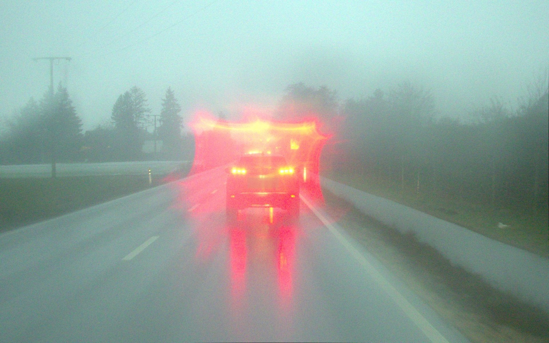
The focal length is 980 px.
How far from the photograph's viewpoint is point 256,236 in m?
22.2

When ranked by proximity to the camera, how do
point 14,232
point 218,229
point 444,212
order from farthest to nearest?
1. point 444,212
2. point 218,229
3. point 14,232

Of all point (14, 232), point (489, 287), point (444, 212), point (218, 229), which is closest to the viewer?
point (489, 287)

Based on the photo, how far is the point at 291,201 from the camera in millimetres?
22177

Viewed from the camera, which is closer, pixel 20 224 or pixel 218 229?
pixel 218 229

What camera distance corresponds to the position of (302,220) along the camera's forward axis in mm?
22247

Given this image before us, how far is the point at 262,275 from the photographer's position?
22096mm

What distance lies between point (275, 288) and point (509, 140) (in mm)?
23164

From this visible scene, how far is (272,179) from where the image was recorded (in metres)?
22.2

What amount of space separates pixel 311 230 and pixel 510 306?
38.9 feet

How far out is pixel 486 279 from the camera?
12954 mm

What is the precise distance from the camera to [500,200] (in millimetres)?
34183

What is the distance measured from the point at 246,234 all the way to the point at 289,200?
126 cm

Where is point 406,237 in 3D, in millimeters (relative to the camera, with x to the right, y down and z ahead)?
(2545, 1316, 18607)

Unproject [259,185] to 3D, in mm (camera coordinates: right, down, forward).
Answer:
(-303, 397, 22175)

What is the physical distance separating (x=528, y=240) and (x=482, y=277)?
761 cm

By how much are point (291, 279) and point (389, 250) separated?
5.83m

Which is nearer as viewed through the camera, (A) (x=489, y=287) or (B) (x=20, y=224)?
(A) (x=489, y=287)

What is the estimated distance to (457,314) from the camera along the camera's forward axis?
9837 mm

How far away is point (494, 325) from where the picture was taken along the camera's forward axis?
371 inches

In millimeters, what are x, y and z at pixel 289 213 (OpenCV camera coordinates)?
(387, 1035, 22312)

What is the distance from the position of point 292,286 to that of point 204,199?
109 inches

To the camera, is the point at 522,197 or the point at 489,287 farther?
the point at 522,197
